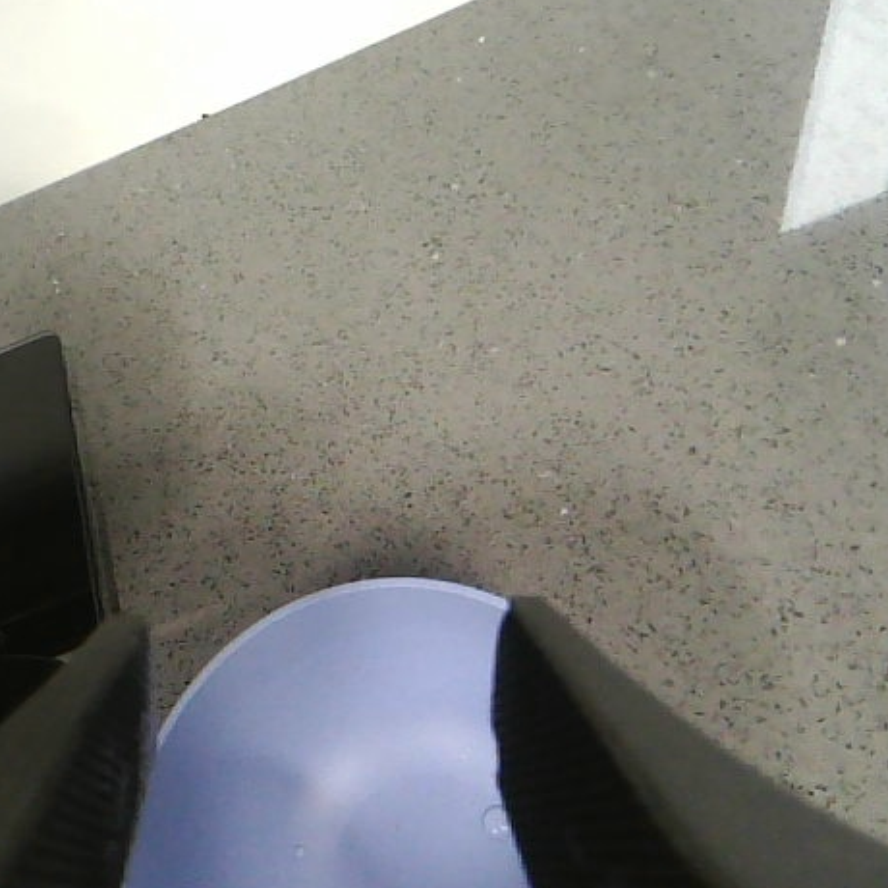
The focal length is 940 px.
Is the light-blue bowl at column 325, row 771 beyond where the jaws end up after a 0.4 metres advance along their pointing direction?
no
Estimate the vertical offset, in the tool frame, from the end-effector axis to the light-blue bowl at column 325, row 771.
0.154 metres down
